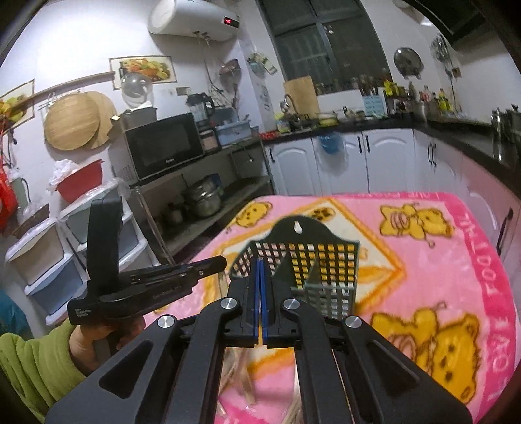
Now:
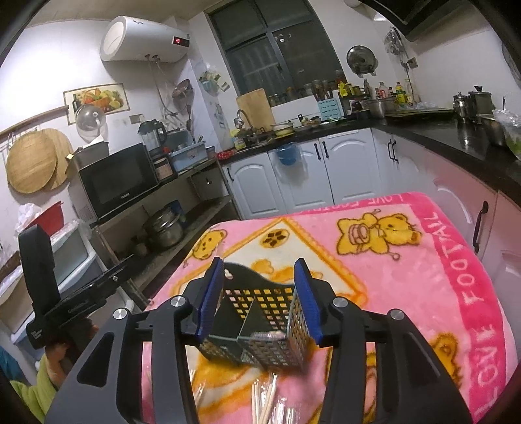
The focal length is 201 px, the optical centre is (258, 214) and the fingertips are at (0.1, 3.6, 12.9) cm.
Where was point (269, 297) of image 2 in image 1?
[331, 253]
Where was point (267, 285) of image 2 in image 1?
[333, 240]
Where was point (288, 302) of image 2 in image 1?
[347, 260]
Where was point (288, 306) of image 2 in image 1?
[346, 264]
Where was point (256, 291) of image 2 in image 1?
[320, 247]
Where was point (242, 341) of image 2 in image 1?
[307, 290]
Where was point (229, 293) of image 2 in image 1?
[292, 248]
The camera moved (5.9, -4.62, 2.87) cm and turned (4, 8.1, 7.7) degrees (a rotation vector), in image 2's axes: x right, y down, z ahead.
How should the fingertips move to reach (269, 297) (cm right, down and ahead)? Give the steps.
Match in image 1: (331, 253)
Lens distortion: too large to triangulate
Estimated depth: about 25.0 cm
Right of the camera: about 1.5 cm
Down from the camera: about 11.1 cm
Offset = (right, down, depth) - fingertips = (1.5, 11.1, 25.0) - (0.1, 3.6, 12.9) = (1.4, 7.5, 12.1) cm
If I closed now, would that point be between the fingertips? no
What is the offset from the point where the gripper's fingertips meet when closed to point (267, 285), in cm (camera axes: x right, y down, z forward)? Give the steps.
Match in image 1: (333, 240)
Lens distortion: too large to triangulate
Estimated depth: about 24.1 cm
Right of the camera: about 1.2 cm
Down from the camera: about 9.0 cm
Offset = (right, down, depth) - fingertips = (1.2, 9.0, 24.1) - (0.1, 3.6, 12.9) = (1.1, 5.4, 11.2) cm
If I closed now, would that point be between the fingertips? no
